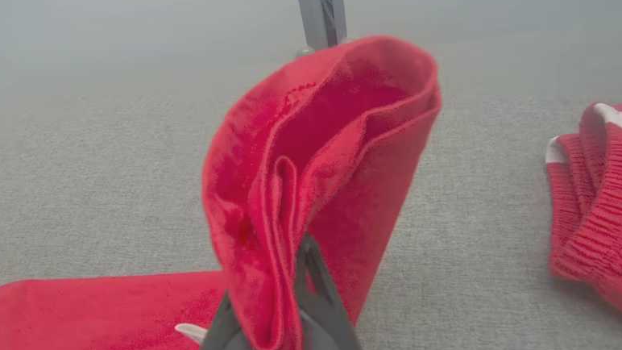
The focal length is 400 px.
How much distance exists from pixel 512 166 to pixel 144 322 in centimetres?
24.0

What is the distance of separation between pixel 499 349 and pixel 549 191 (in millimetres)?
106

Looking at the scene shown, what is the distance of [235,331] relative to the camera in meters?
0.07

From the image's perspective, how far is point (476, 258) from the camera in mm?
222

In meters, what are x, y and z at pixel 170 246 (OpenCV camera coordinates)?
(-0.094, 0.048, 0.259)

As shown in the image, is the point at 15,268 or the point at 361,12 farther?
the point at 361,12

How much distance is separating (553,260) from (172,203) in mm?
237

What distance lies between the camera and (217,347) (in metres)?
0.07

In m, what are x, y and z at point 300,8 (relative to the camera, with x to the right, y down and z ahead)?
(-0.017, -0.283, 0.681)

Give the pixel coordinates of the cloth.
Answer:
(325, 147)

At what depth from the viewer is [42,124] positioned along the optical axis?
0.42 meters

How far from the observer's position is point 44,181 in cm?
34.2

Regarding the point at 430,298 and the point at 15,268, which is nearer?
the point at 430,298

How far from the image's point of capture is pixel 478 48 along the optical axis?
1.283 ft

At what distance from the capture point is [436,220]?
24.3 centimetres

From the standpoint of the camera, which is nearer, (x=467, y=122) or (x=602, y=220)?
(x=602, y=220)

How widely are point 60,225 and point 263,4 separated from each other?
51.8cm

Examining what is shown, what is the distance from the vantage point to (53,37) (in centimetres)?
74.6
